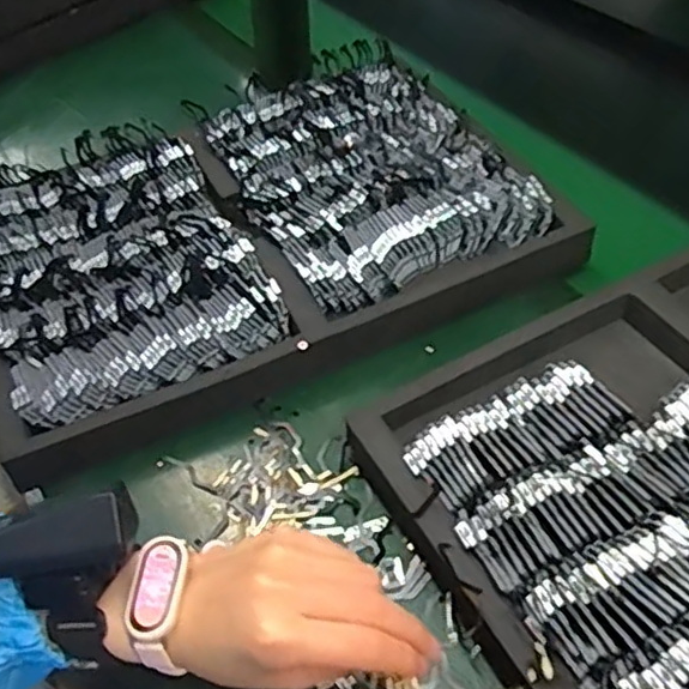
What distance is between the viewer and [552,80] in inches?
52.65

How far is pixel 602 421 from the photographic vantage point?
1.400 feet

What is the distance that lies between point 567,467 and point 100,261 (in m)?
0.356

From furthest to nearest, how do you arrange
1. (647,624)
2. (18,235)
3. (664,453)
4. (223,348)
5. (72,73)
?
(72,73) → (18,235) → (223,348) → (664,453) → (647,624)

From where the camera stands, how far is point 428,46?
1406mm

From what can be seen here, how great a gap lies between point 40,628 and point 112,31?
802mm

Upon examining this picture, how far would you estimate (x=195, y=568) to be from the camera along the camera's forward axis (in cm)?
34.6

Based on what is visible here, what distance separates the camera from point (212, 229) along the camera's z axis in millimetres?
558

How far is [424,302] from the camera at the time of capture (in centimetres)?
50.8

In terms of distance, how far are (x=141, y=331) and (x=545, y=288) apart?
0.296 meters

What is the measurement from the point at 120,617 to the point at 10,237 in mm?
354

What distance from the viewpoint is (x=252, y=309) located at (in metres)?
0.495

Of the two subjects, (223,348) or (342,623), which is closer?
(342,623)

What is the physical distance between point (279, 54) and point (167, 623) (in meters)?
0.578

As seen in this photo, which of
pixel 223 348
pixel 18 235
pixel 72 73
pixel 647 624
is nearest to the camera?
pixel 647 624

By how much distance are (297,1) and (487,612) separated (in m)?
0.584

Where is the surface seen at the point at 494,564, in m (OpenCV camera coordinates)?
(0.074, 0.110, 0.369)

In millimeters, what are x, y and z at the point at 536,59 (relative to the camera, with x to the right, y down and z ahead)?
(339, -508, 1342)

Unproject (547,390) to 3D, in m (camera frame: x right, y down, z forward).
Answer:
(0.117, 0.027, 0.436)

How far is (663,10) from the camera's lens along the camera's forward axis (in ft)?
3.658

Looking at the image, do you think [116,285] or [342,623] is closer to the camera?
[342,623]

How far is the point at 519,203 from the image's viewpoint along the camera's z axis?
55.1 cm

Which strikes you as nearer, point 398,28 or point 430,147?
point 430,147
